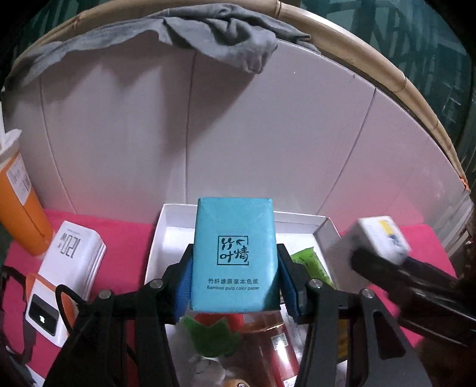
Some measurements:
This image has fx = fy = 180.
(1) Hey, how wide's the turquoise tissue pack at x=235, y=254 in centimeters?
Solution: 4.9 cm
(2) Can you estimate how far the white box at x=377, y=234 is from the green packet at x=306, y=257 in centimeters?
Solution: 11.3 cm
